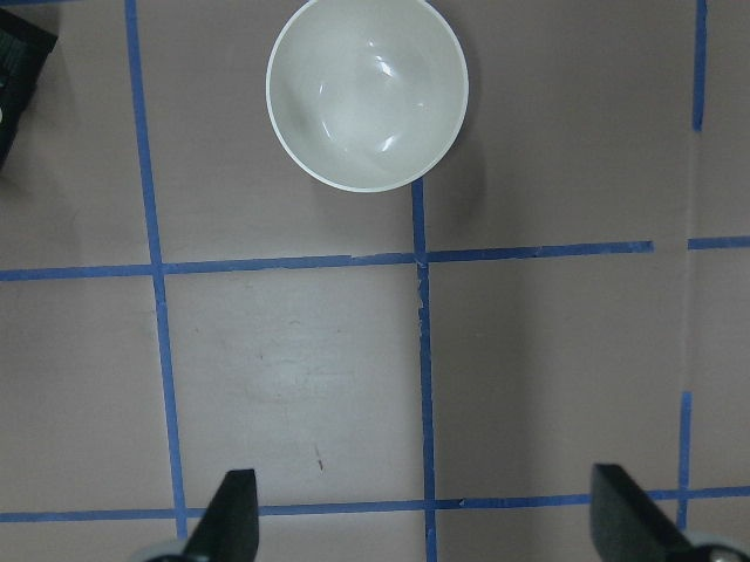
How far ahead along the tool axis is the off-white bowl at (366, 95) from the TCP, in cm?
Looks like 32.7 cm.
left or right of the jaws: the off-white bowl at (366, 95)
For the off-white bowl at (366, 95), it's left.
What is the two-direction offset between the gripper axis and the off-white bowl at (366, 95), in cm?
It's 2.5 cm left and 18.2 cm up in the gripper's frame.
